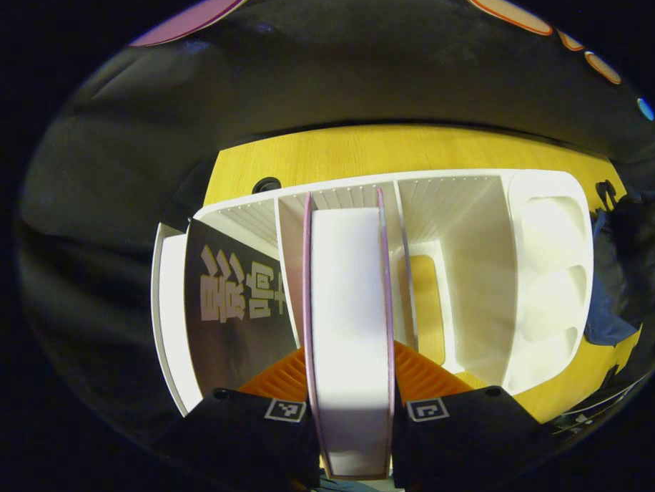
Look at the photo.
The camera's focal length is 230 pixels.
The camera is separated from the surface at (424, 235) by 0.268m.
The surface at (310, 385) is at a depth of 0.081m.
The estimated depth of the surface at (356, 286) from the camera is 0.099m.
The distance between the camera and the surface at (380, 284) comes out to 0.099m.
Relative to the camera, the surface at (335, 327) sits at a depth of 0.093m.
